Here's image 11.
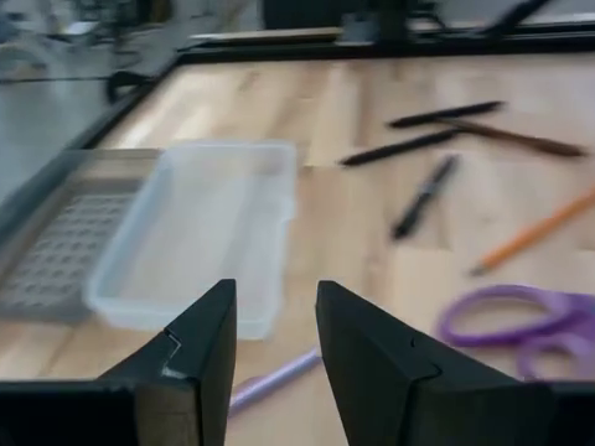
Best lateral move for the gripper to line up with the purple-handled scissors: right.
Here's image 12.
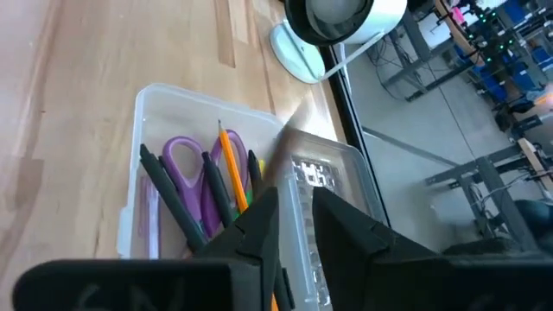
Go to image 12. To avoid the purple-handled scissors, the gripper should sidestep right.
